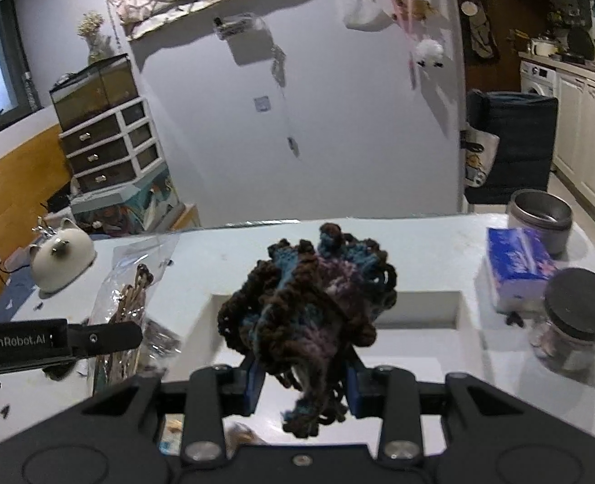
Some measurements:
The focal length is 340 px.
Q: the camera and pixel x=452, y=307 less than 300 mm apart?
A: No
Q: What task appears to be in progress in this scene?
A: Gripping and lifting a fuzzy bundle
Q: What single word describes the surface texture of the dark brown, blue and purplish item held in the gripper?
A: Fuzzy
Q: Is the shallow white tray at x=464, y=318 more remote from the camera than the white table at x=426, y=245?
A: No
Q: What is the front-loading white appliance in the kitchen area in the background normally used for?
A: It is normally used for washing clothes.
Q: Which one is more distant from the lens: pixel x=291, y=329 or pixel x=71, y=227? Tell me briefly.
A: Pixel x=71, y=227 is more distant.
